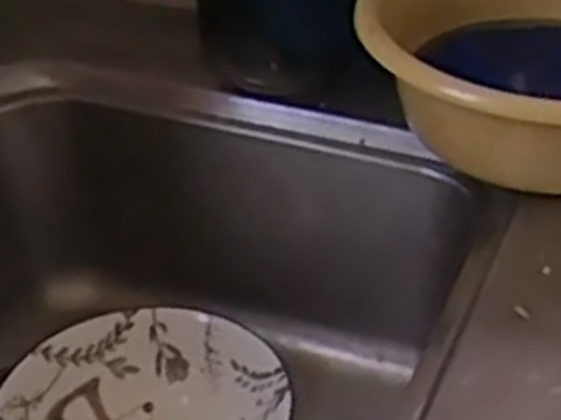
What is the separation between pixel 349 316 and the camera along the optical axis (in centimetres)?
79.4

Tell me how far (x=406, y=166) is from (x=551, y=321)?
0.183 meters

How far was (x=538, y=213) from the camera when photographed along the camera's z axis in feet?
2.043

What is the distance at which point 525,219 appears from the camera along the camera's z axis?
0.616 metres

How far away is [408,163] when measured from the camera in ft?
2.289

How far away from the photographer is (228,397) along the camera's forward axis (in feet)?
2.474

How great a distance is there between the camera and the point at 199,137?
2.477ft

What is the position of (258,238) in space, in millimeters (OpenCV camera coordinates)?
(-15, 22, 788)

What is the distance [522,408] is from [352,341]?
0.979 ft

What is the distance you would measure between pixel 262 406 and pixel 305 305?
108 millimetres

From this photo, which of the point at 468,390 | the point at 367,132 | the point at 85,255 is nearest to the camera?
the point at 468,390

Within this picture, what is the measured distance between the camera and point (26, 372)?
0.738 meters

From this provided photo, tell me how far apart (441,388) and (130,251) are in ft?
1.196

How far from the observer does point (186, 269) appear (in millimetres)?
821

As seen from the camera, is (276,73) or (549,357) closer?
(549,357)

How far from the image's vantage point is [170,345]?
2.548 feet

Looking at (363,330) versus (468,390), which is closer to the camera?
(468,390)

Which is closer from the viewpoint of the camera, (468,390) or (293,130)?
(468,390)

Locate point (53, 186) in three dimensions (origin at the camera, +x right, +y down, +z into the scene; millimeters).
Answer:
(-168, -17, 800)

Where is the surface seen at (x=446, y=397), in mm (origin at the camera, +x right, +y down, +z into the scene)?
(84, 95, 514)

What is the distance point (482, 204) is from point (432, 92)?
0.112 meters

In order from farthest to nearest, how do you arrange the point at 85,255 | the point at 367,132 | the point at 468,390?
the point at 85,255 > the point at 367,132 > the point at 468,390

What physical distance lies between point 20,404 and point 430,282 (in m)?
0.296
